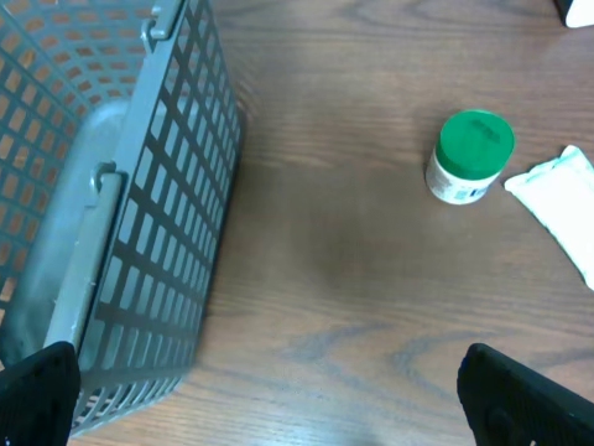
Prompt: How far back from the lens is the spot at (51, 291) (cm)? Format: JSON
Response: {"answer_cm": 44.9}

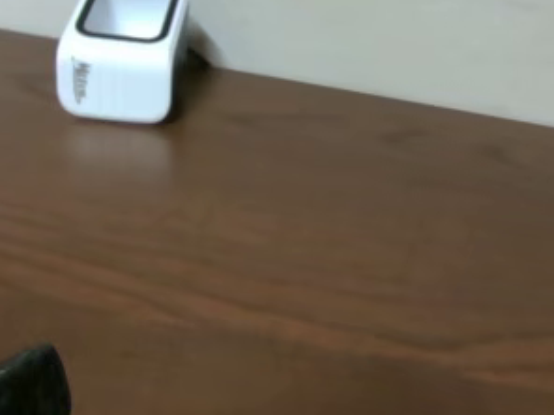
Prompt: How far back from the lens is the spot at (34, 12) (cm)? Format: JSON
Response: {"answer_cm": 63.1}

